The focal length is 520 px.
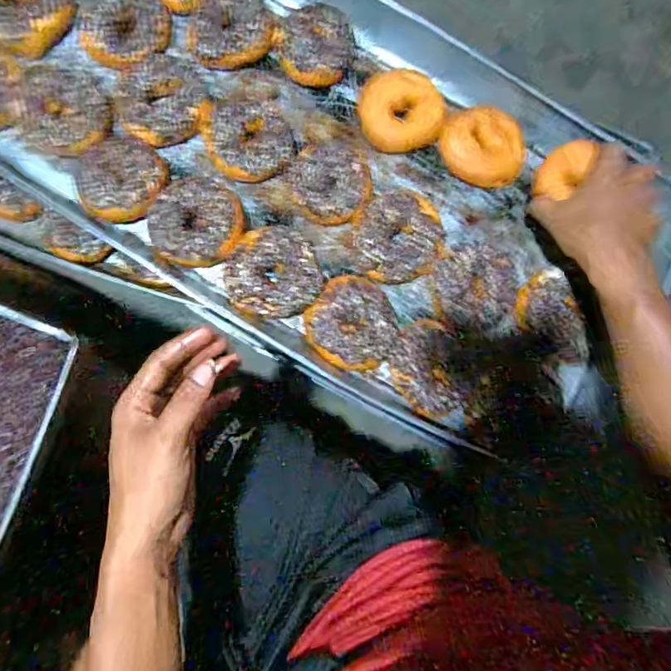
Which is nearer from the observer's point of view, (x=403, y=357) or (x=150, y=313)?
(x=403, y=357)

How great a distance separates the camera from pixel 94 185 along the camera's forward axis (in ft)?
1.68

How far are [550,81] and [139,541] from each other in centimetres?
112.5

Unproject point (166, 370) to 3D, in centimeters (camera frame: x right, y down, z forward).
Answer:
(-12.3, 2.4, 37.1)

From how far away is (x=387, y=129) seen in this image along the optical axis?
1.906 ft

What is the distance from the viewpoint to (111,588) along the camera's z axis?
324 millimetres

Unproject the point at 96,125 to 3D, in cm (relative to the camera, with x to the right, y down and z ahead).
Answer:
(-25.8, -22.8, 52.5)

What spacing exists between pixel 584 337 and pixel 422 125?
0.30 m

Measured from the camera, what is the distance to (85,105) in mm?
525

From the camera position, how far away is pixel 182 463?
34.0 cm

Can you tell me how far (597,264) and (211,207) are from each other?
0.38 metres

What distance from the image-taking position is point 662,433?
43.5 cm

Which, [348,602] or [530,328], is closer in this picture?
[348,602]

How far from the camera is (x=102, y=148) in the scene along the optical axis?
52.3cm

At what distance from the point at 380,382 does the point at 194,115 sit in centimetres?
35.7

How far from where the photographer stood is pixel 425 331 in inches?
22.23

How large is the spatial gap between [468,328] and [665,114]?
0.64 m

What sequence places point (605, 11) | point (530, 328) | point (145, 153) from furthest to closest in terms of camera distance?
1. point (605, 11)
2. point (530, 328)
3. point (145, 153)

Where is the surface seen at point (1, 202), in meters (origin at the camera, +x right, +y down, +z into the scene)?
(-0.384, -0.153, 0.555)

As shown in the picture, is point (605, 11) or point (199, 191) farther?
point (605, 11)

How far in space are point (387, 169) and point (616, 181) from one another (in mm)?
233

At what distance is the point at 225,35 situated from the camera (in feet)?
1.81

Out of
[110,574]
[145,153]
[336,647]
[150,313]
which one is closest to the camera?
[110,574]
